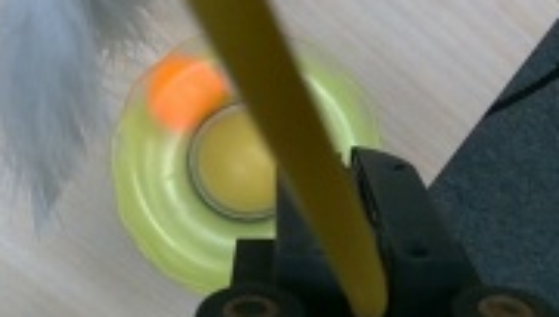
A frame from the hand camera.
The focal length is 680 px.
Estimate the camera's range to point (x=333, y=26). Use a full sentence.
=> The depth of point (x=333, y=26) is 31.7 centimetres.
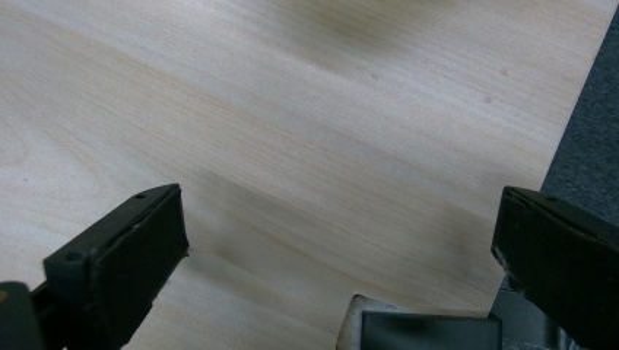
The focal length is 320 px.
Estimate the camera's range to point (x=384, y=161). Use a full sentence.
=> The depth of point (x=384, y=161) is 11.2 centimetres.
